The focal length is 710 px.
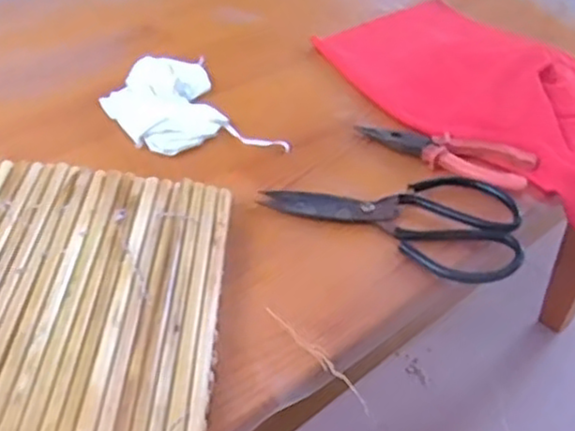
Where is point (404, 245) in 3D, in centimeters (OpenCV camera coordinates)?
(8.8, 2.3, 53.0)

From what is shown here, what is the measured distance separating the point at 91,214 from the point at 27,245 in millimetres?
49

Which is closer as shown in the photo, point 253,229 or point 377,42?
point 253,229

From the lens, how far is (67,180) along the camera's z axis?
534mm

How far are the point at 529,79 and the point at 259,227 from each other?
0.915 feet

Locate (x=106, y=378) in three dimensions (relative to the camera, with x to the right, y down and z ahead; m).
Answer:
(-0.104, 0.094, 0.408)

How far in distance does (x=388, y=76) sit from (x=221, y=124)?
0.182 meters

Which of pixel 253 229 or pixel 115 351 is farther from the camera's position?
pixel 253 229

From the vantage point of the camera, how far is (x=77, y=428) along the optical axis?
384mm

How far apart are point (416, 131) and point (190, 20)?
10.98 inches

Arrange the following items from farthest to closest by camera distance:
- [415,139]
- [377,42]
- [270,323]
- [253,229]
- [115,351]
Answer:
1. [377,42]
2. [415,139]
3. [253,229]
4. [270,323]
5. [115,351]

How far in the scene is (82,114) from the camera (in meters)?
0.618

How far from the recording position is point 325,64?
0.704 meters

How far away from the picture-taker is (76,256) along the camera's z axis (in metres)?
0.478

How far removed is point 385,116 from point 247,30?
19.3 cm

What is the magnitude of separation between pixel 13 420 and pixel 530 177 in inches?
16.99

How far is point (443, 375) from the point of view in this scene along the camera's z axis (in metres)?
0.948

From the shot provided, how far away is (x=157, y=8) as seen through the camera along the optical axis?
2.467ft

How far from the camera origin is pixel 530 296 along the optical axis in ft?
3.357

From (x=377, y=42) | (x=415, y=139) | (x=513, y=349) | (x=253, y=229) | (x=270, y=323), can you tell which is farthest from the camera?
(x=513, y=349)

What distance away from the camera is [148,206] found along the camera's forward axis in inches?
20.35

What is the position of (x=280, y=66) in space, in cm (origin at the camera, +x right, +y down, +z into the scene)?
(-0.7, -14.8, 69.8)
